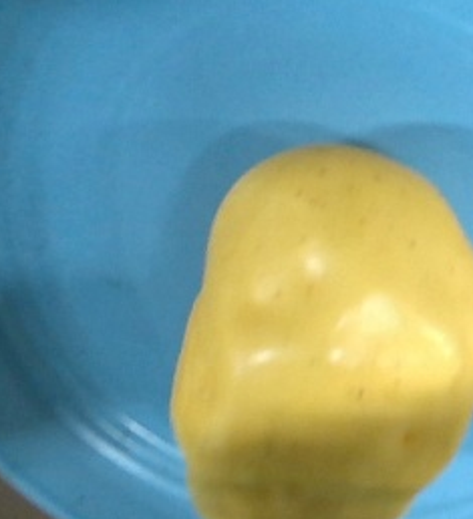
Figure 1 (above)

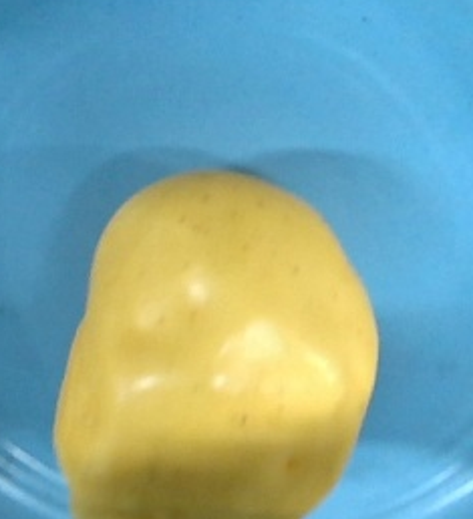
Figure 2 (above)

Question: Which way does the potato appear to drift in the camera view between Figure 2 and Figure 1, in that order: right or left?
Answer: right

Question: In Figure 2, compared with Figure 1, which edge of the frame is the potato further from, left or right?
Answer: right

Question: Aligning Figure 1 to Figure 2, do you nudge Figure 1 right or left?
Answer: left

